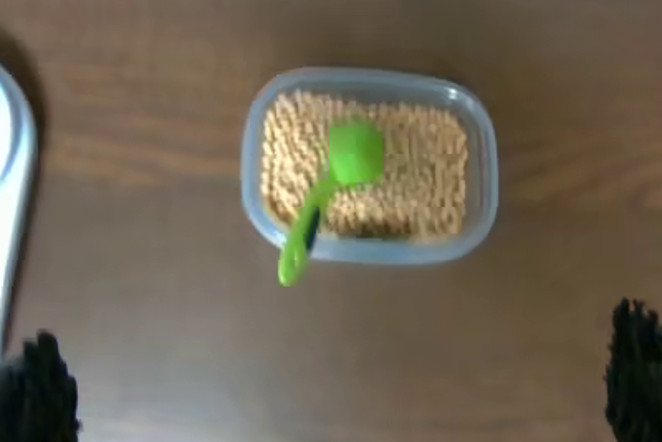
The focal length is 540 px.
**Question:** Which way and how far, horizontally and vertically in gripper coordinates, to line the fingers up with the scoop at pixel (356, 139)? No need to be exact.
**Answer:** Right 2 cm; down 5 cm.

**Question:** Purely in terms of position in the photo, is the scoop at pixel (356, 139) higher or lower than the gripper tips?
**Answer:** Higher.

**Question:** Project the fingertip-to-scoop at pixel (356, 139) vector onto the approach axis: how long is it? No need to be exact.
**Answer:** 26 cm.

